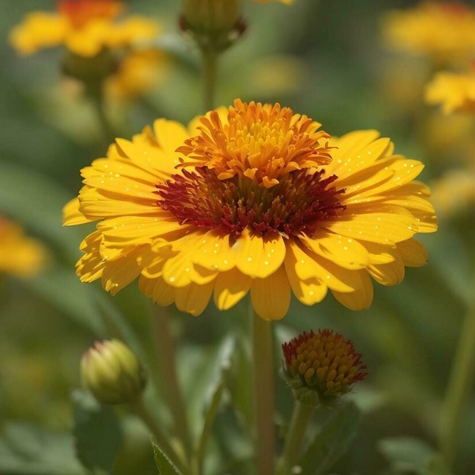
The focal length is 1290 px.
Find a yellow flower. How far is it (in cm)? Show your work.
Position in the image: (251, 212)
Opposite edges: (64, 212), (433, 212)
Size in pixels = 433 - 64 = 369 px
Real size: about 6.5 cm
Depth = focal length * real size / size in pixels = 1290 * 6.5 / 369 = 22.7 cm
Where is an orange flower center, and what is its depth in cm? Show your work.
Position in the image: (257, 143)
Opposite edges: (177, 149), (325, 142)
Size in pixels = sqrt((325 - 177)^2 + (149 - 142)^2) = 148 px
Real size: about 2.7 cm
Depth = focal length * real size / size in pixels = 1290 * 2.7 / 148 = 23.5 cm
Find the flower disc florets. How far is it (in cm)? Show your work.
Position in the image: (321, 366)
Opposite edges: (284, 359), (367, 374)
Size in pixels = sqrt((367 - 284)^2 + (374 - 359)^2) = 84 px
Real size: about 1.5 cm
Depth = focal length * real size / size in pixels = 1290 * 1.5 / 84 = 23.0 cm
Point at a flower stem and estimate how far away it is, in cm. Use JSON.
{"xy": [473, 316], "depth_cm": 29.3}
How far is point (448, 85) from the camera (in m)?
0.28
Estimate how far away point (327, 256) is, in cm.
21.5
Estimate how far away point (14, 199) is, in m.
0.38
